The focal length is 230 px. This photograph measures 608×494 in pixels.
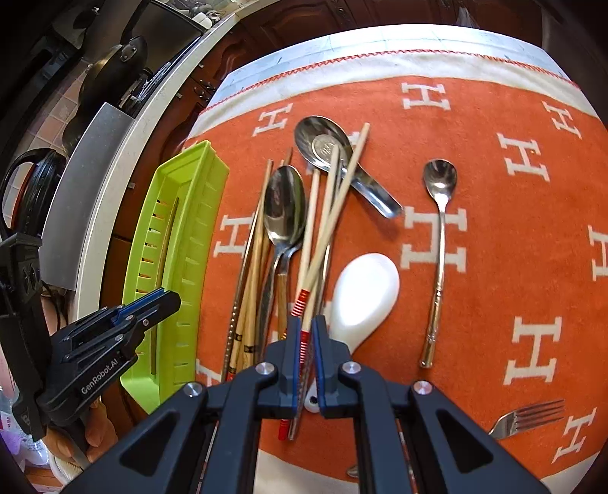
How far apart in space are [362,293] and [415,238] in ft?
0.17

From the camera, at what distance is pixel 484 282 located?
11.5 centimetres

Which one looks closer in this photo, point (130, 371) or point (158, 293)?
point (158, 293)

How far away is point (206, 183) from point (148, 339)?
210mm

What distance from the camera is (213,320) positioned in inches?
8.03

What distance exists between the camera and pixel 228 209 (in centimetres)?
22.8

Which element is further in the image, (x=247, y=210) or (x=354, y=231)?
(x=247, y=210)

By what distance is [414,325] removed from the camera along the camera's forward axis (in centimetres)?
13.1

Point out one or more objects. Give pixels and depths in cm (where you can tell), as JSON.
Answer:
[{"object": "pale chopstick", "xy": [334, 213], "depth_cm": 16.1}, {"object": "dark chopstick", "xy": [163, 247], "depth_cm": 26.5}, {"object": "green tray", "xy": [190, 243], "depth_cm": 20.2}, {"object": "fork", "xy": [528, 416]}, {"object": "small steel spoon", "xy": [441, 228], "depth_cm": 13.3}]

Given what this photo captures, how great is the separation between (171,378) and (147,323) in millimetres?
74

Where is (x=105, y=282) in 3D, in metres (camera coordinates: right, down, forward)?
(-0.321, 0.033, 0.272)

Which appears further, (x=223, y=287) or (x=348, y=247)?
(x=223, y=287)

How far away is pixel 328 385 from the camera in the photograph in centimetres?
7.0

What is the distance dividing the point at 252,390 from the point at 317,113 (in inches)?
9.68

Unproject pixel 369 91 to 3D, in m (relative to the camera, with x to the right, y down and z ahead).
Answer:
(0.067, -0.177, 0.187)

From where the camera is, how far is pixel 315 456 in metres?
0.13

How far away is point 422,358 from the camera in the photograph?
0.12m

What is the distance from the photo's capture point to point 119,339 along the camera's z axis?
0.10 meters
